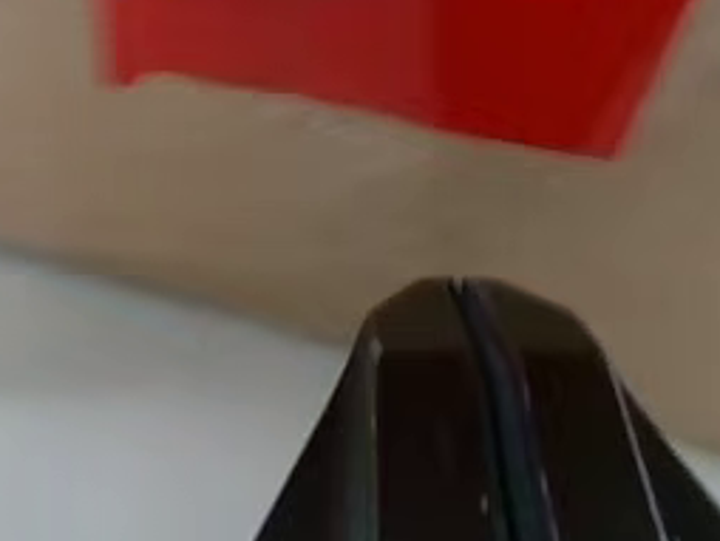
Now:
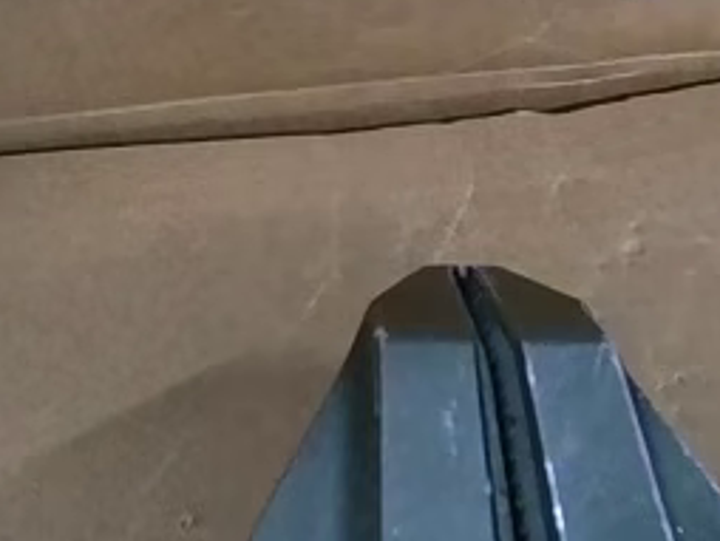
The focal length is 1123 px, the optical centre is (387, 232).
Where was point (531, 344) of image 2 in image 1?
on the gripper
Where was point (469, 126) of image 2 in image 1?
out of view
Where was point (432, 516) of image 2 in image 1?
moved
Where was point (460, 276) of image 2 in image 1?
on the gripper
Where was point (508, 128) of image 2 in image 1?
out of view
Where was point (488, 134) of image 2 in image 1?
out of view
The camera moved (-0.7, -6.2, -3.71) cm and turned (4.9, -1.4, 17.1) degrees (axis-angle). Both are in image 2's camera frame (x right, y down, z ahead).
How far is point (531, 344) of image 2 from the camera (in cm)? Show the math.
Match in image 1: it moves with the camera, so can't triangulate
Depth ~ 7.6 cm
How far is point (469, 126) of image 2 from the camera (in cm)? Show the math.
Match in image 1: out of view, so can't triangulate
Depth ~ 13.1 cm
